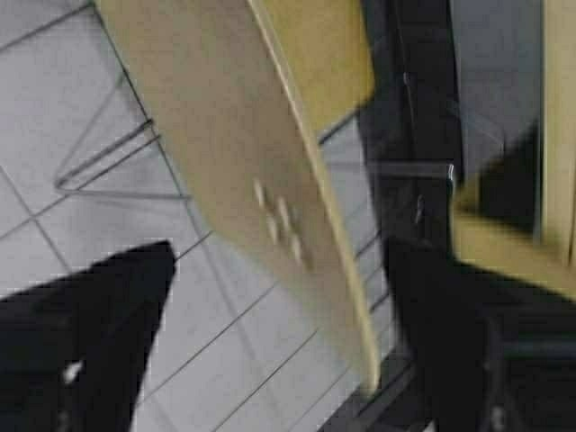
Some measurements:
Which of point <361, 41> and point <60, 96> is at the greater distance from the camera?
Point <60, 96>
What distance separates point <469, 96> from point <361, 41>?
0.67 m
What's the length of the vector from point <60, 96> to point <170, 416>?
0.75 m
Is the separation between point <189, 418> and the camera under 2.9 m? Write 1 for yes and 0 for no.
1
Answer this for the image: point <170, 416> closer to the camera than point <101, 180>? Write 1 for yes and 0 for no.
0
